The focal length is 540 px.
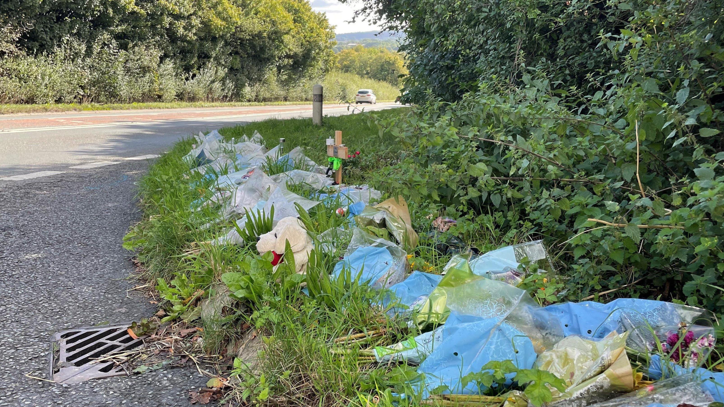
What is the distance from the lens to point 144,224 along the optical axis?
3.97m

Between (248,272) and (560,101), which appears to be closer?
(248,272)

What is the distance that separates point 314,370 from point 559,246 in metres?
1.69

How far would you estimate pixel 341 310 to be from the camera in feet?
7.62

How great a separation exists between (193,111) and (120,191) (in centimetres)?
1463

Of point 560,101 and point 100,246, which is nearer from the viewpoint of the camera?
point 100,246

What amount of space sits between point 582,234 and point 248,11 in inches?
1168

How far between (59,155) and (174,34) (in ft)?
57.0

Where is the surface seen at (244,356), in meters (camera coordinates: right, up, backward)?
(-0.50, -0.65, -2.27)

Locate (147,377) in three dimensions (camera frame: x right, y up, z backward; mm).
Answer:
(-879, -710, -2164)

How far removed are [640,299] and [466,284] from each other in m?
0.69

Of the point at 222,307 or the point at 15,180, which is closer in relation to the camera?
the point at 222,307

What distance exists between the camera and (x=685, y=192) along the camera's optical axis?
7.00 ft

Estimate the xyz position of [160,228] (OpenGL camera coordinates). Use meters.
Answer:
(-1.32, -0.17, -3.46)

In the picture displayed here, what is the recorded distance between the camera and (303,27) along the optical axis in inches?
1464

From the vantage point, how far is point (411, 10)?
7.73 meters

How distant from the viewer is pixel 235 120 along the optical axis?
16.1 metres

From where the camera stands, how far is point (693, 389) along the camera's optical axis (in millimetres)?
1580

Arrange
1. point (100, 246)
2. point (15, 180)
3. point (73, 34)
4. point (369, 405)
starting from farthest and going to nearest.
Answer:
point (73, 34) → point (15, 180) → point (100, 246) → point (369, 405)

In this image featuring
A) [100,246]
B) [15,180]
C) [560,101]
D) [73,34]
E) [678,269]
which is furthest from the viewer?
[73,34]

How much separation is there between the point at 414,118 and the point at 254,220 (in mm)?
1264

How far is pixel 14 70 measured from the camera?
1561 centimetres

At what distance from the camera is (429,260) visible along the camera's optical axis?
2.95m
